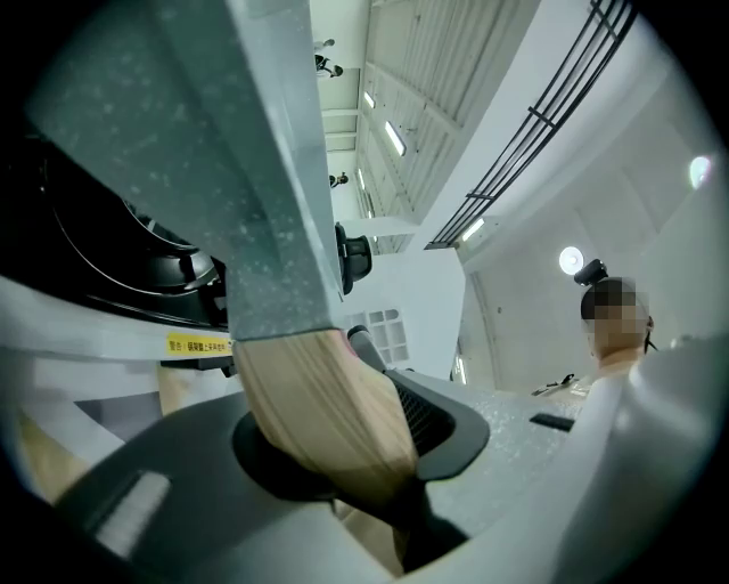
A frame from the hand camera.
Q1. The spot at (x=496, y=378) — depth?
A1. Around 4774 mm.

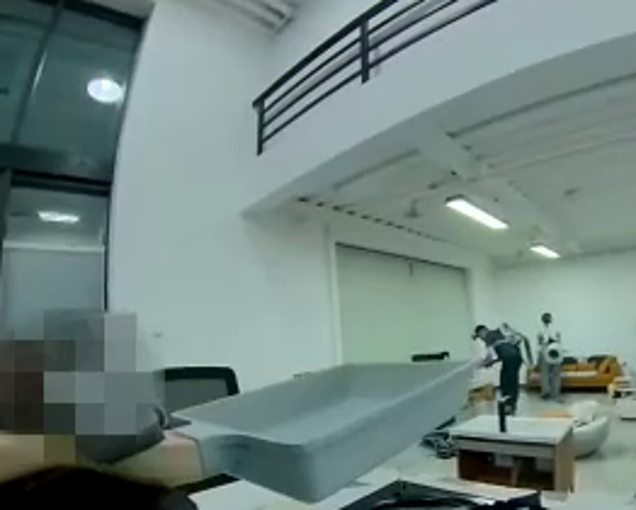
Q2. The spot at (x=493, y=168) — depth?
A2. Around 3115 mm.

